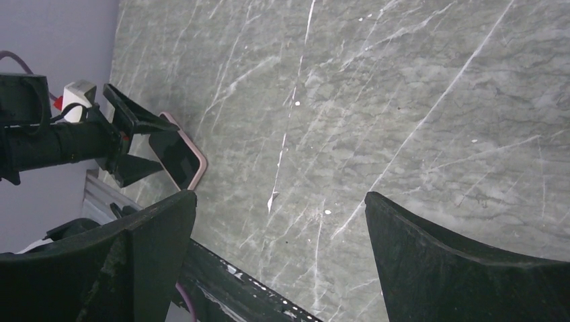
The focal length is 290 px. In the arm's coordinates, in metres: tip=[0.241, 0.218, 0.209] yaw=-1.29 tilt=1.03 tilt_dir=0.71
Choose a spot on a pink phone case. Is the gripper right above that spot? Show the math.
Pink phone case: at (191, 144)
Going straight down, the gripper lands at: (392, 181)
Offset right in the picture ≈ -0.320 m
Offset up in the picture ≈ 0.053 m
Picture right, in the arm's axes = (cos(yaw), sin(yaw)) = (cos(-1.29), sin(-1.29)) = (0.277, -0.961)
Picture up, in the arm's axes = (-sin(yaw), cos(yaw)) = (0.961, 0.277)
Move = offset right * picture right + offset up * picture up = -0.320 * (0.277, -0.961) + 0.053 * (0.961, 0.277) = (-0.038, 0.322) m
Goal = tip + move = (0.241, 0.218) + (-0.038, 0.322) = (0.203, 0.540) m
Distance to move = sqrt((-0.038)^2 + 0.322^2) = 0.324 m
Lined up (within 0.02 m)? 0.324 >= 0.02, so no
